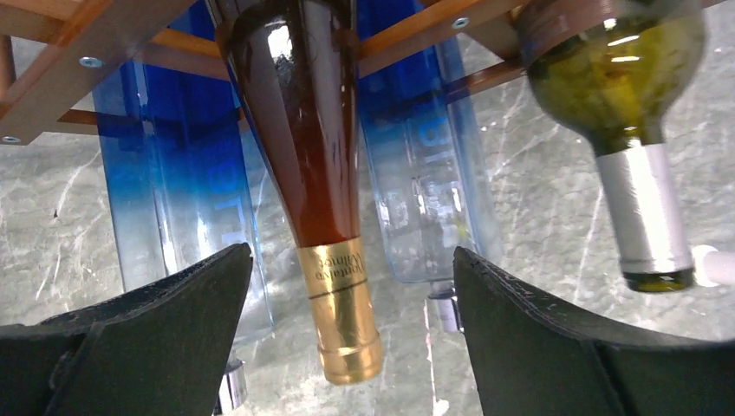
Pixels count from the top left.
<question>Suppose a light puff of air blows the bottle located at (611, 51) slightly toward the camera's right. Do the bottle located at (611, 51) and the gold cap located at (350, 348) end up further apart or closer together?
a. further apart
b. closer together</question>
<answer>a</answer>
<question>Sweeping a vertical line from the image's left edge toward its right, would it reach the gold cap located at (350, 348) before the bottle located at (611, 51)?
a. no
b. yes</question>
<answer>b</answer>
